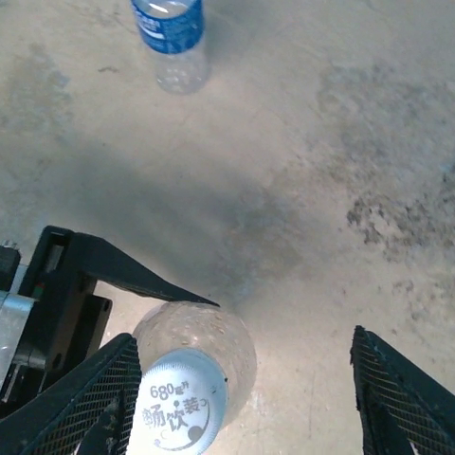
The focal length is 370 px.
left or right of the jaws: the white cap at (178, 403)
left
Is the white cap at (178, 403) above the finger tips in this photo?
no
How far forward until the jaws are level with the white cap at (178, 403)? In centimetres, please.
1.8 centimetres
